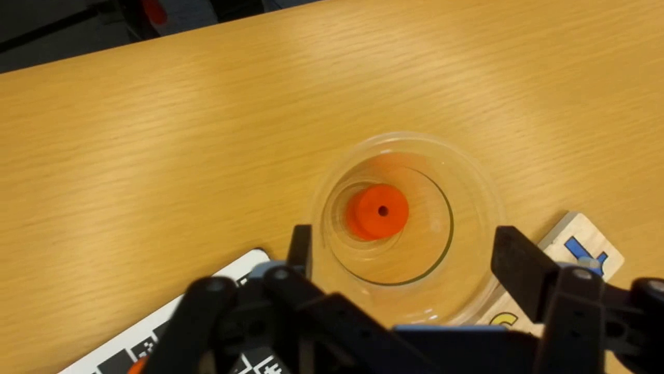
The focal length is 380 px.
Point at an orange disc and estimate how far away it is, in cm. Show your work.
Pixel: (376, 209)
Edges: (346, 219), (408, 204)
Apparent span = sqrt((408 - 346)**2 + (219 - 204)**2) = 64 px
Real span ~ 4.5 cm
Distance from the camera = focal length * real span / apparent span = 380 * 4.5 / 64 = 26.7 cm
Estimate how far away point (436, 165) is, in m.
0.282
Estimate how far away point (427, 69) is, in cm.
28.1
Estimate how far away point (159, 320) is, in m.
0.254
